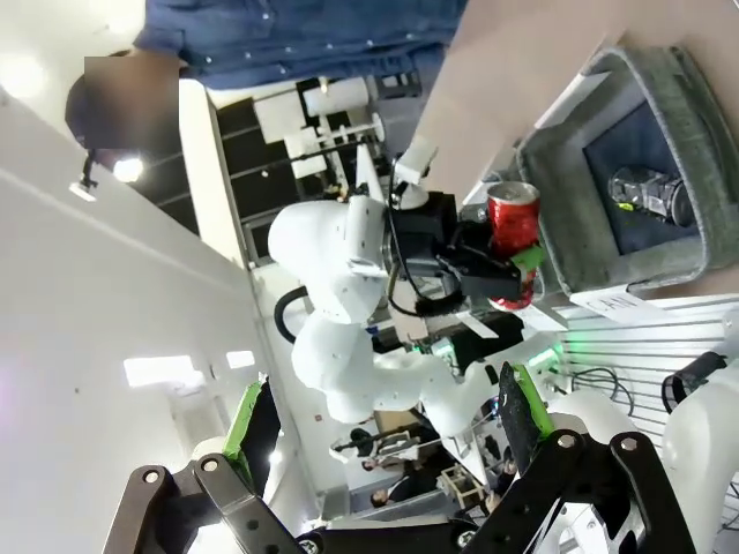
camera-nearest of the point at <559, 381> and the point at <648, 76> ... point at <648, 76>
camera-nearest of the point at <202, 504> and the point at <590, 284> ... point at <202, 504>
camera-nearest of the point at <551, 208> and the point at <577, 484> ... point at <577, 484>
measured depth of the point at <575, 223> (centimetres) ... 54.0
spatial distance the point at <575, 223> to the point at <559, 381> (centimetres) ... 52.2
